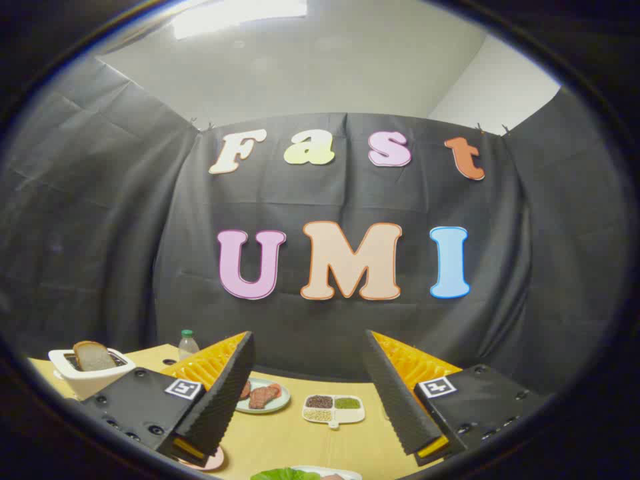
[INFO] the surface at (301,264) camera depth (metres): 0.786
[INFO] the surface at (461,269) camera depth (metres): 0.689
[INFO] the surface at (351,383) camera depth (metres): 0.627
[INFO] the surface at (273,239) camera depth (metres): 0.823
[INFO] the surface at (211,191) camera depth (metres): 0.938
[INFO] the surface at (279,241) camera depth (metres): 0.816
